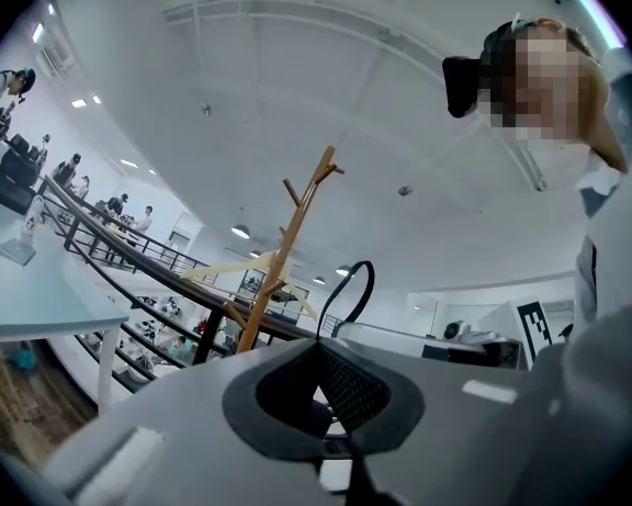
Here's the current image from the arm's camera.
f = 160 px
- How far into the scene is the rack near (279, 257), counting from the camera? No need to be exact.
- 18 inches
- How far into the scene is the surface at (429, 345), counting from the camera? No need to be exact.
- 3 inches
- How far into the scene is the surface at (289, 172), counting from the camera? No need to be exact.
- 136 inches
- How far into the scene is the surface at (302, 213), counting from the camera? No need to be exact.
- 20 inches
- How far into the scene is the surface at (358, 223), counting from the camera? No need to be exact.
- 163 inches
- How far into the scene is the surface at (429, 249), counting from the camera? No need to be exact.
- 141 inches
